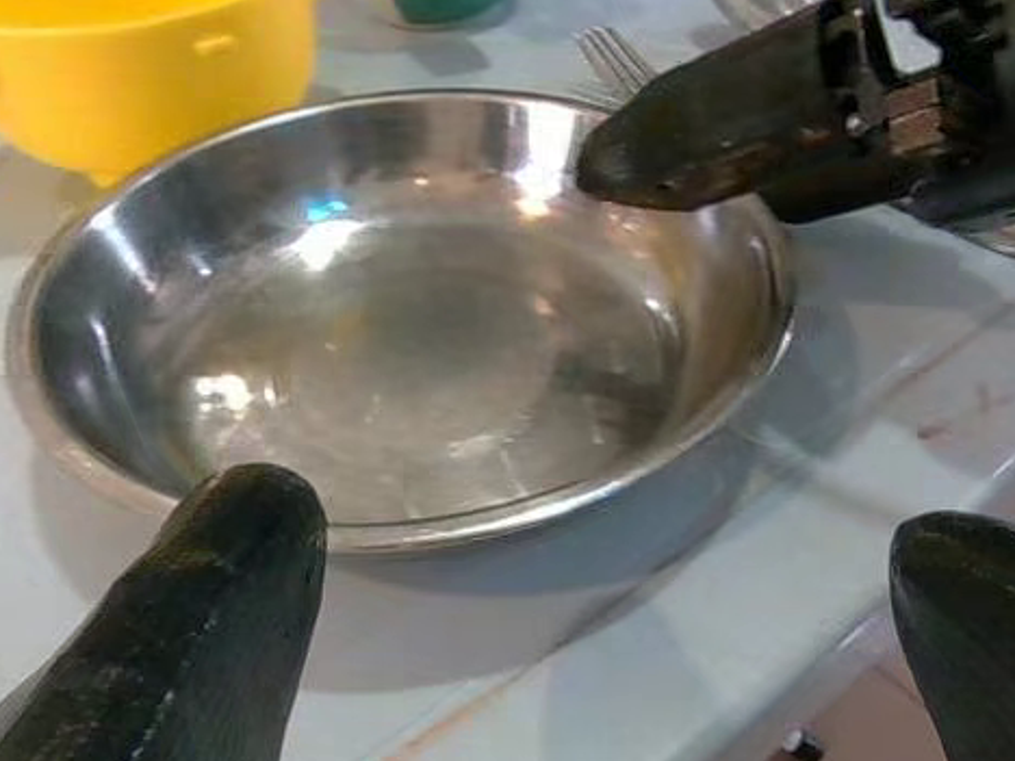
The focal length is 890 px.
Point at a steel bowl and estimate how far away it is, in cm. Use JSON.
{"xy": [371, 293], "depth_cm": 22.8}
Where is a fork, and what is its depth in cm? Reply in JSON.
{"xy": [621, 68], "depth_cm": 30.7}
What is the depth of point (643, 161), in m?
0.20
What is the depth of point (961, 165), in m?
0.17
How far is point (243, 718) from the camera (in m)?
0.07
